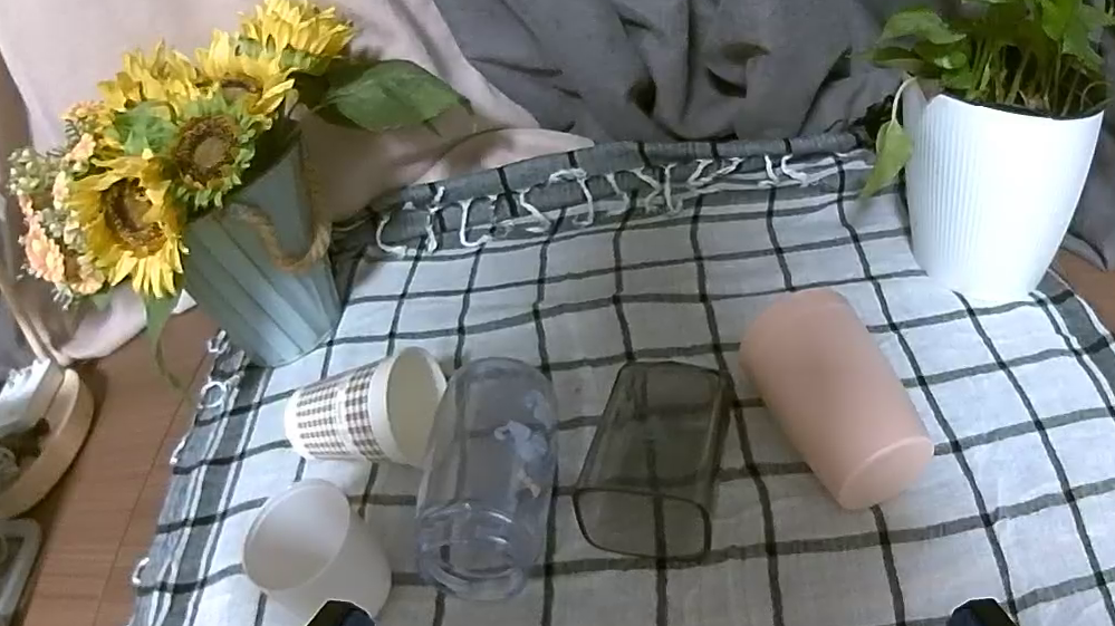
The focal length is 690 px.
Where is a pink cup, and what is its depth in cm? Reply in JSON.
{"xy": [813, 359], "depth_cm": 34.8}
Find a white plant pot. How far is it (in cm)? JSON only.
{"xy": [992, 183], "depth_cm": 37.3}
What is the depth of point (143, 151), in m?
0.29
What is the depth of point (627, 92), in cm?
51.3
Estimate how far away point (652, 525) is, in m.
0.36
